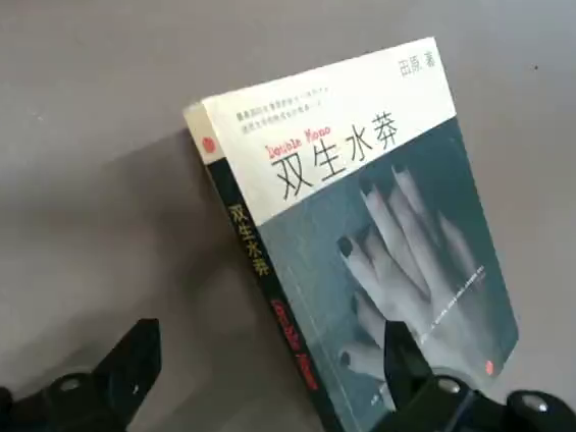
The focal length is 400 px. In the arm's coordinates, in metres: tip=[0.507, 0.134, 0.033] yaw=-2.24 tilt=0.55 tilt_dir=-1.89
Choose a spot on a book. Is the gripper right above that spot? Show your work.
Book: at (337, 163)
Spot straight below the gripper: (274, 327)
Error right in the image ≈ 0.033 m
Error up in the image ≈ 0.067 m
Image right, in the arm's axes = (cos(yaw), sin(yaw)) = (cos(-2.24), sin(-2.24)) = (-0.620, -0.784)
Image up, in the arm's axes = (-sin(yaw), cos(yaw)) = (0.784, -0.620)
Move = error right * image right + error up * image up = 0.033 * (-0.620, -0.784) + 0.067 * (0.784, -0.620) = (0.032, -0.067) m
Target = tip + move = (0.507, 0.134) + (0.032, -0.067) = (0.539, 0.067) m
Distance to move = sqrt(0.032^2 + (-0.067)^2) = 0.074 m
Lined up (within 0.02 m)? 0.074 >= 0.02, so no
